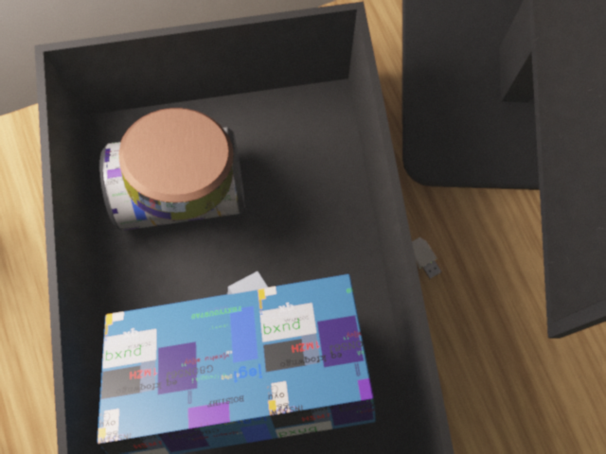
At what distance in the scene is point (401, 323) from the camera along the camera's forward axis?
0.585 metres

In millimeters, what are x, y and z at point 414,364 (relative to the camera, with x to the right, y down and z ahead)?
(84, 104, 549)

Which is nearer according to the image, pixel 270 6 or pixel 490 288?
pixel 490 288

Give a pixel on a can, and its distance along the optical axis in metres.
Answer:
(176, 164), 0.536 metres

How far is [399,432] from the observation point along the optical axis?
0.597 metres

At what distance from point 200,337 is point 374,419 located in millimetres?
130

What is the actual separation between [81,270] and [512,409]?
1.219 feet

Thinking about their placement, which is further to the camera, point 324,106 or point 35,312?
point 324,106

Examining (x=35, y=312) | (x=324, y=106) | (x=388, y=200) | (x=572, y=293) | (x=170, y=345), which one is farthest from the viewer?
(x=324, y=106)

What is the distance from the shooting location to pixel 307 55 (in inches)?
24.85

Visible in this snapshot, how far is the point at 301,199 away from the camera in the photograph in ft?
2.142

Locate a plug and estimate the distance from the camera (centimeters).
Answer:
(425, 257), 63.2 centimeters

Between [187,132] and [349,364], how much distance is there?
0.703 feet

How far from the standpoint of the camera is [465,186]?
65.4 cm

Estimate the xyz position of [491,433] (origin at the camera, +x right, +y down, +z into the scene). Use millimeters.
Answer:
(156, 171, 600)

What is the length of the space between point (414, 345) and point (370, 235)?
0.135 meters

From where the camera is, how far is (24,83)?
95.2cm

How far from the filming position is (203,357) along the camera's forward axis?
1.608 feet

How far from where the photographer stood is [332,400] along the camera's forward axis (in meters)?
0.459
